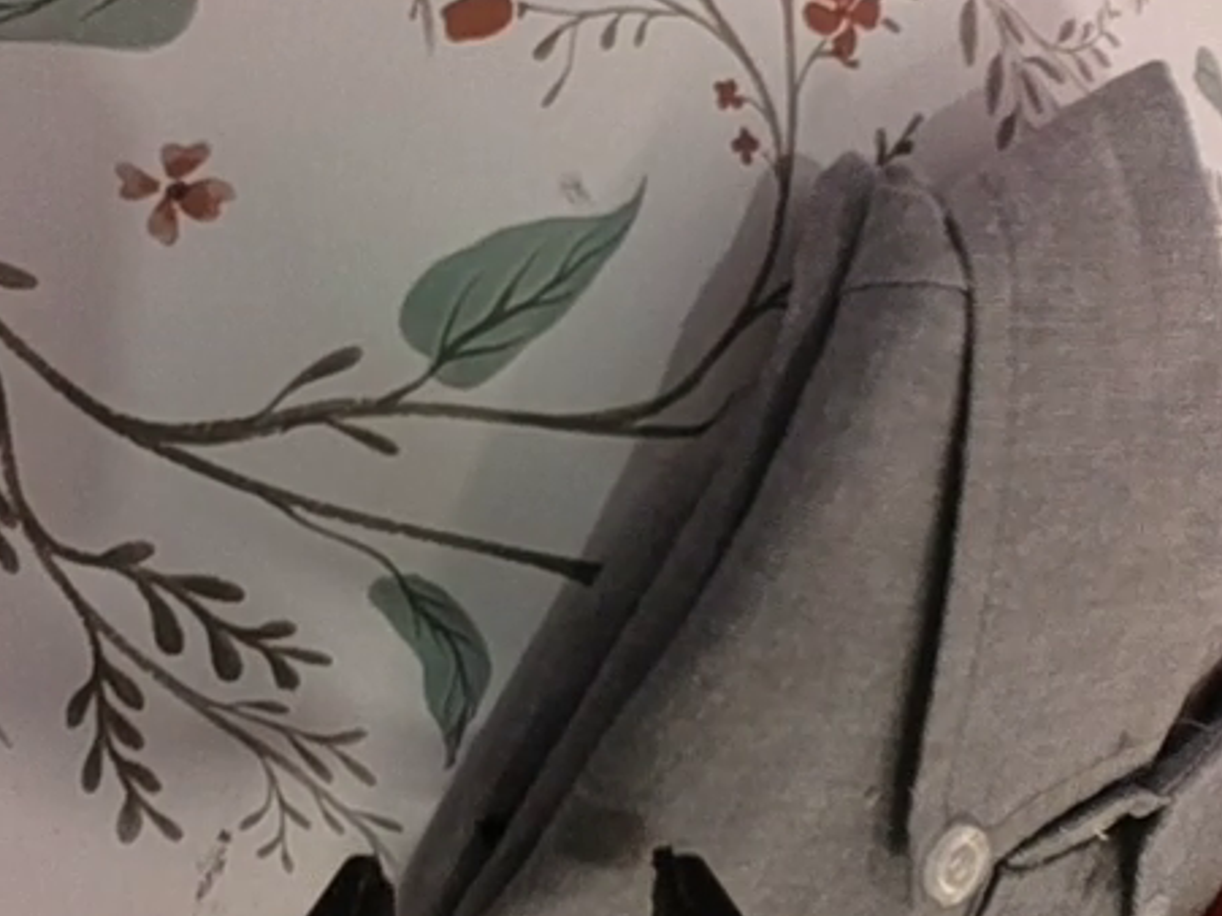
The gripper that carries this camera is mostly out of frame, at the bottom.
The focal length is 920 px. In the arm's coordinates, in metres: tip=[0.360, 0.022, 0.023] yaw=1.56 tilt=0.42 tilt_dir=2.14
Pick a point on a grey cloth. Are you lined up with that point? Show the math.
Grey cloth: at (957, 619)
Where the gripper would land: (463, 785)
Error right in the image: about 0.052 m
Error up in the image: about 0.027 m
Image right, in the arm's axes = (cos(yaw), sin(yaw)) = (cos(1.56), sin(1.56)) = (0.011, 1.000)
Image up, in the arm's axes = (-sin(yaw), cos(yaw)) = (-1.000, 0.011)
Move = error right * image right + error up * image up = 0.052 * (0.011, 1.000) + 0.027 * (-1.000, 0.011) = (-0.026, 0.052) m
Goal = tip + move = (0.360, 0.022) + (-0.026, 0.052) = (0.334, 0.074) m
Length of the move = sqrt((-0.026)^2 + 0.052^2) = 0.058 m
Lined up (within 0.02 m)? 0.058 >= 0.02, so no
